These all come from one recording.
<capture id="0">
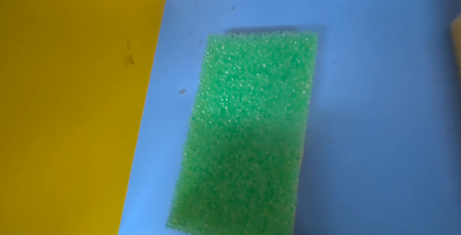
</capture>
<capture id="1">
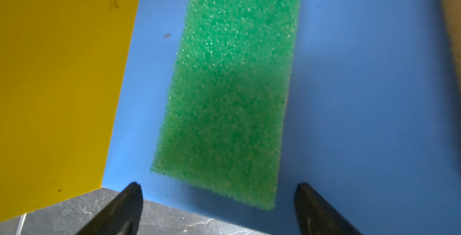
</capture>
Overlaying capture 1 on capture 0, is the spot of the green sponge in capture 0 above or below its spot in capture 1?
below
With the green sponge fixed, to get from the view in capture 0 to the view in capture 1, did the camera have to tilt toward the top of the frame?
no
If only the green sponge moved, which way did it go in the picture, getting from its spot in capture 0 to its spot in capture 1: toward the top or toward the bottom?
toward the top
